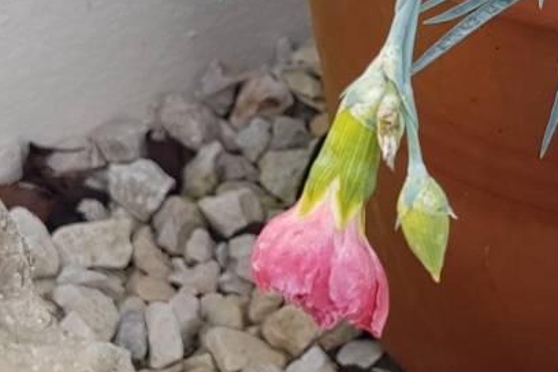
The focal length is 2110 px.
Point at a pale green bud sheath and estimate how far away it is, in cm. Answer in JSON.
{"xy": [426, 219], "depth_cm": 49.2}
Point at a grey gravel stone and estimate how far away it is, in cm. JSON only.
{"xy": [238, 350], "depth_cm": 86.9}
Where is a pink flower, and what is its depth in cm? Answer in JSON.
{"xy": [323, 264], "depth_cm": 49.7}
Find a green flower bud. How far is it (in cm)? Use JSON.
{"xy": [343, 166], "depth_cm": 49.5}
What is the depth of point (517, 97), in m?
0.694
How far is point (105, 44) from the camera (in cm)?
97.0
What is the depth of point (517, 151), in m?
0.710
